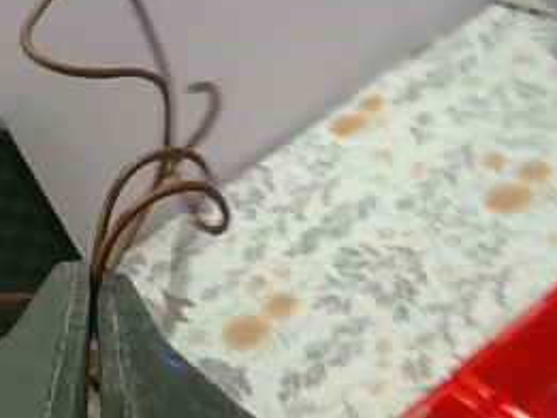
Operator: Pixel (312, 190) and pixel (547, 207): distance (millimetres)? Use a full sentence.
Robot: The estimated distance from pixel (547, 207) to pixel (312, 190) is 213mm.
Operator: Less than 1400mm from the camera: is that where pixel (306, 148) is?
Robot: Yes.
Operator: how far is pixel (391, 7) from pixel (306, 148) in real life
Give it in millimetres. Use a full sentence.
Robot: The estimated distance from pixel (391, 7) to pixel (306, 148) is 186mm.
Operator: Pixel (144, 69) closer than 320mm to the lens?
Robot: No.
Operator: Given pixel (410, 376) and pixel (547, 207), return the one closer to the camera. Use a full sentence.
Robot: Comparing how far pixel (410, 376) and pixel (547, 207) are from the camera, the nearer is pixel (410, 376).
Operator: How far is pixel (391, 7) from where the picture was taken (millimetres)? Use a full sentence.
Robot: Pixel (391, 7) lies at roughly 955mm from the camera.
